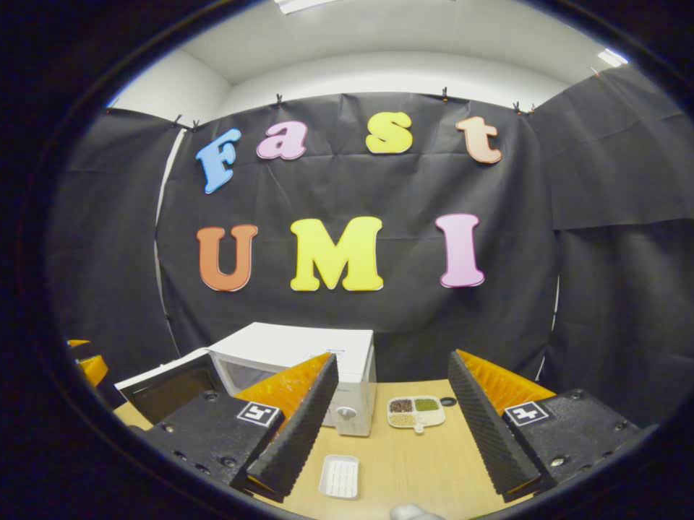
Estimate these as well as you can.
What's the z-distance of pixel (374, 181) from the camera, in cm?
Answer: 85.3 centimeters.
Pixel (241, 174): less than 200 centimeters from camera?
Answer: Yes.
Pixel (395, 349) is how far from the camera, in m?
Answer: 0.798 meters.
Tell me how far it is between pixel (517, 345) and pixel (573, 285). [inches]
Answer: 14.7 inches.
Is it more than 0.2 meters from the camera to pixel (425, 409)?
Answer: Yes.
